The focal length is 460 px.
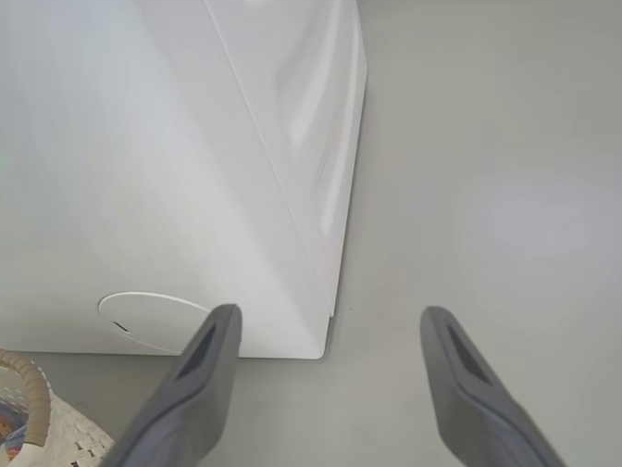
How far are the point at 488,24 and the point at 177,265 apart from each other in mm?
625

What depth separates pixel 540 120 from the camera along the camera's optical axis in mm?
529

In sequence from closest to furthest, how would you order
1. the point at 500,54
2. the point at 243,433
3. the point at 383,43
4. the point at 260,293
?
the point at 260,293 → the point at 243,433 → the point at 500,54 → the point at 383,43

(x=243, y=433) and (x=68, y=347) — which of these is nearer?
(x=243, y=433)

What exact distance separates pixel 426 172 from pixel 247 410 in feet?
1.061

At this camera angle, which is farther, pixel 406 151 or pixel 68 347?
pixel 406 151

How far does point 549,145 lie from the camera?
1.639 ft

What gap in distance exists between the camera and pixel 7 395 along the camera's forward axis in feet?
1.103

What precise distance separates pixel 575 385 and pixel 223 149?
309 millimetres

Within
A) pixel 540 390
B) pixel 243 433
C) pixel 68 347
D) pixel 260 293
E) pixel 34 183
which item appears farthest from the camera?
pixel 68 347

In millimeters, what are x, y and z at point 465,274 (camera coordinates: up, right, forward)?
(-39, 145, 420)

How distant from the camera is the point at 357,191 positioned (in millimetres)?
532

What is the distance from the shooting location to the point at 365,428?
349 millimetres

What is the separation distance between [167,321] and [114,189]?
0.143 m

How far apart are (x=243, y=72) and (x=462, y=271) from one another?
279 mm

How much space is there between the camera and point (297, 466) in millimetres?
342

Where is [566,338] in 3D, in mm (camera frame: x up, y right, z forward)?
(-85, 208, 356)

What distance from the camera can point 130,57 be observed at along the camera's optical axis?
0.177m

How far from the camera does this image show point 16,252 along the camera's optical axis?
29.4 cm

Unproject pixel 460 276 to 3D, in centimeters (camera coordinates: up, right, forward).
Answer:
(-4.0, 14.1, 42.1)

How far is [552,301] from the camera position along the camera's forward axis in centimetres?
38.0

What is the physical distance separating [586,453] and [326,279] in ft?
0.763

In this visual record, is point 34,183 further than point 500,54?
No
